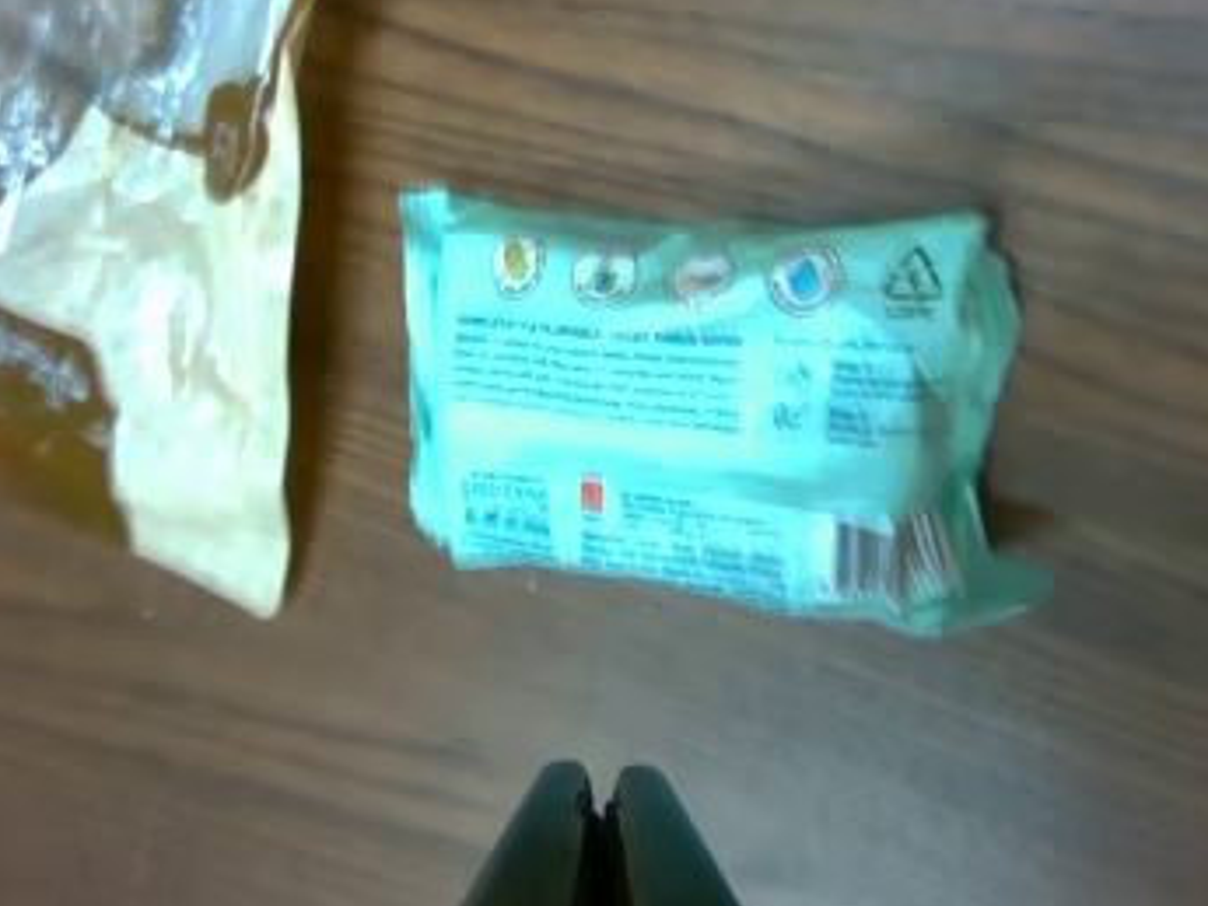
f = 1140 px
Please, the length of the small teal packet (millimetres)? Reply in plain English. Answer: The actual length of the small teal packet is close to 109 millimeters.
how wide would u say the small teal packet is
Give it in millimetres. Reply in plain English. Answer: The real width of the small teal packet is roughly 67 millimeters.
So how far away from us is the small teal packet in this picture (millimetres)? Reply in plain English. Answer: The distance between the lens and the small teal packet is 200 millimeters.
